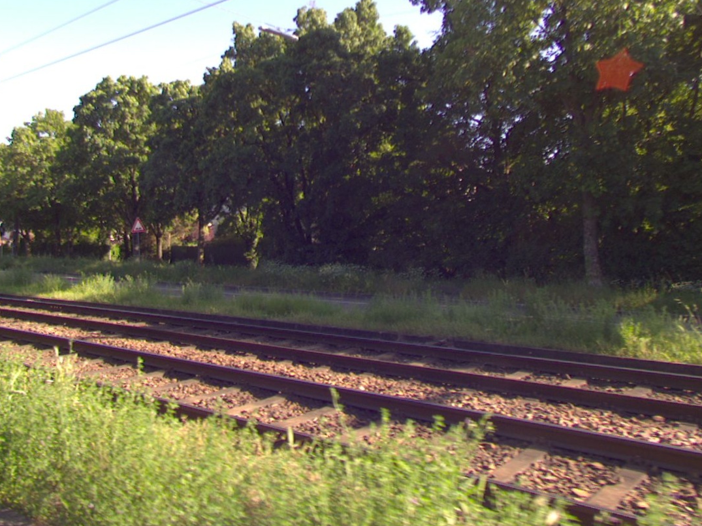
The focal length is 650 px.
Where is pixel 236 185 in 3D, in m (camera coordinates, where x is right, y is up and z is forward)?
(-4.82, 3.19, 26.90)

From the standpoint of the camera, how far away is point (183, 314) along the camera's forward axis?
13.9m

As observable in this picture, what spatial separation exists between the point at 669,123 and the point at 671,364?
1755 cm

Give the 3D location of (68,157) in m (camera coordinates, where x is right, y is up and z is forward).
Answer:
(-18.38, 6.62, 40.42)

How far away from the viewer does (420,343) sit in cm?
1036

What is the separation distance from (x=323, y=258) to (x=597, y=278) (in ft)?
42.0

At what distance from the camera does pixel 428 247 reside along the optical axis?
1116 inches

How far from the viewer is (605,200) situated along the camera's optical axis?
21.7m

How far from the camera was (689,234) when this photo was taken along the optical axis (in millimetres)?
22022

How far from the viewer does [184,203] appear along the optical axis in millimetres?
31953

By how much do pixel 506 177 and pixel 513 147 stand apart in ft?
5.02

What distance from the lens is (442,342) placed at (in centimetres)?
1009

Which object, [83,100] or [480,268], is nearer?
[480,268]

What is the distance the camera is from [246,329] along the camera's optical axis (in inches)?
494

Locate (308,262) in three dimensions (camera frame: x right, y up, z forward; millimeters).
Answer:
(-2146, 42, 31885)

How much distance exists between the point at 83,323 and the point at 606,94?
17554 mm

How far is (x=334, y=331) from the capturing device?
1134cm

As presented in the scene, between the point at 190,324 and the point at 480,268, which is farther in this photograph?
the point at 480,268

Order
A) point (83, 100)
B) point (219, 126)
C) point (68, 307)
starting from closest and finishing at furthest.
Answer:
point (68, 307) < point (219, 126) < point (83, 100)

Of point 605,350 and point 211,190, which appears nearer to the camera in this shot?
point 605,350

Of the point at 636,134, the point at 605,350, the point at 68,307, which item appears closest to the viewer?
the point at 605,350

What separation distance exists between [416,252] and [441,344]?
19.3 metres

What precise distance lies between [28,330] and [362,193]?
670 inches
